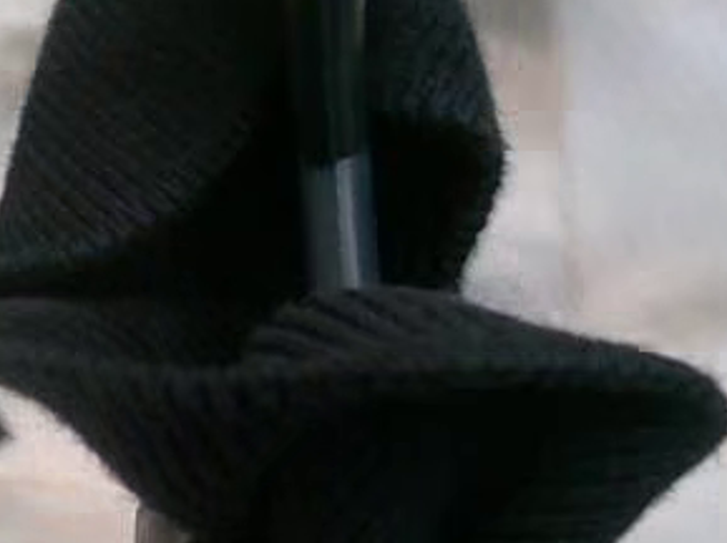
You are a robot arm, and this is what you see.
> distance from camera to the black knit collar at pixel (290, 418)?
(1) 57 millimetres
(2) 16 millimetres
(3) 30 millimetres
1
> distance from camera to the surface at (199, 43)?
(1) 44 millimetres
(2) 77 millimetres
2
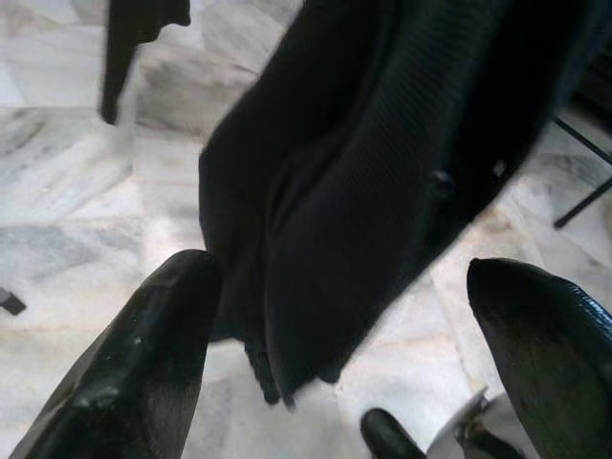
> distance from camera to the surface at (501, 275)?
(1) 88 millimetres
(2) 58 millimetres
1
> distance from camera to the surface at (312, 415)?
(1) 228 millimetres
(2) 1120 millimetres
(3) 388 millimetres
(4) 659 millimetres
4
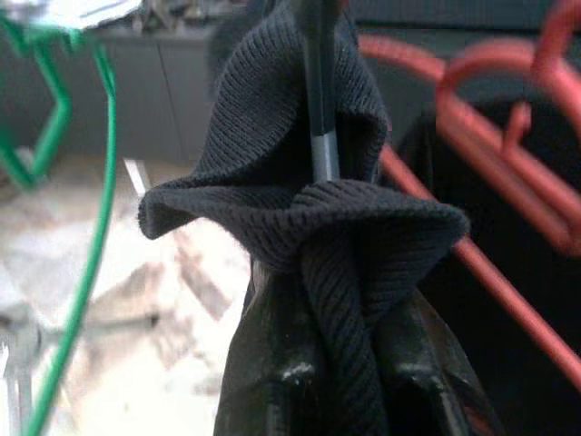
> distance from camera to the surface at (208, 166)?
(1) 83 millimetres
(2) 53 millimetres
1
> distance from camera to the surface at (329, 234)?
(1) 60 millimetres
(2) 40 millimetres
1
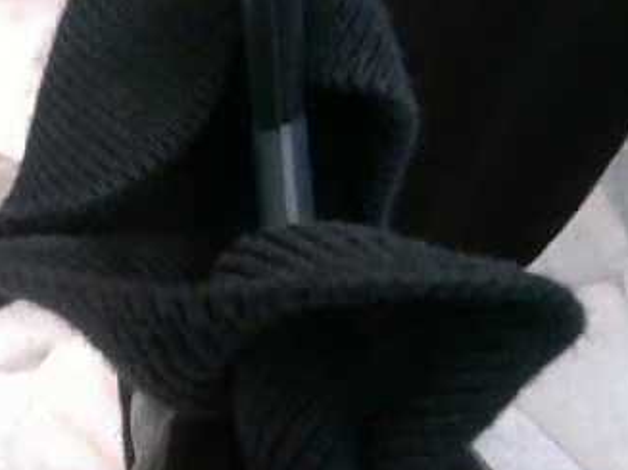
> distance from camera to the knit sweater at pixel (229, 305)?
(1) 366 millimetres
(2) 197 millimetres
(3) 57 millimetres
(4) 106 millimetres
3
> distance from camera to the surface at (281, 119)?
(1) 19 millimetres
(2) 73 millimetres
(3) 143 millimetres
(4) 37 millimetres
2
